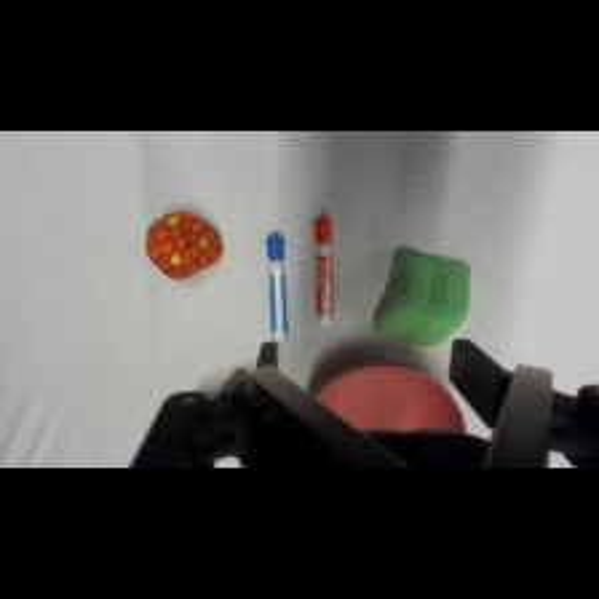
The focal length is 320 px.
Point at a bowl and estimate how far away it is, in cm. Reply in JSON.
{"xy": [389, 402], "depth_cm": 39.8}
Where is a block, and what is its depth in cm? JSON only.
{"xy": [423, 295], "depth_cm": 32.6}
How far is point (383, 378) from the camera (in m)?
0.39
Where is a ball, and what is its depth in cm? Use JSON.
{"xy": [183, 244], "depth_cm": 31.9}
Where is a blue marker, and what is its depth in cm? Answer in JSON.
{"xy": [276, 284], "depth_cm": 36.2}
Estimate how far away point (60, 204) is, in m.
0.37
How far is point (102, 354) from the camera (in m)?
0.41
